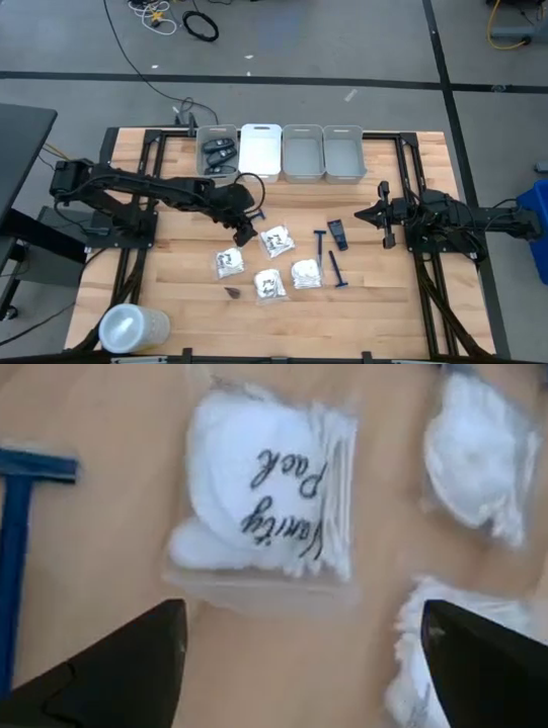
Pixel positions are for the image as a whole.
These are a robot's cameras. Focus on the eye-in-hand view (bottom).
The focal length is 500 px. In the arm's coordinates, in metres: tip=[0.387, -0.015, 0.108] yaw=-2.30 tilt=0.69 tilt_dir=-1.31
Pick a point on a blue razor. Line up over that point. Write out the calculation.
Blue razor: at (6, 567)
Where the gripper would land: (177, 637)
Gap right in the image: about -0.066 m
Gap up in the image: about 0.024 m
Image right, in the arm's axes = (cos(yaw), sin(yaw)) = (cos(-2.30), sin(-2.30)) = (-0.666, -0.746)
Image up, in the arm's axes = (-sin(yaw), cos(yaw)) = (0.746, -0.666)
Move = gap right * image right + gap up * image up = -0.066 * (-0.666, -0.746) + 0.024 * (0.746, -0.666) = (0.062, 0.033) m
Target = tip + move = (0.387, -0.015) + (0.062, 0.033) = (0.449, 0.018) m
Distance to move = sqrt(0.062^2 + 0.033^2) = 0.070 m
Lined up before the move (within 0.02 m)? 0.070 >= 0.02, so no
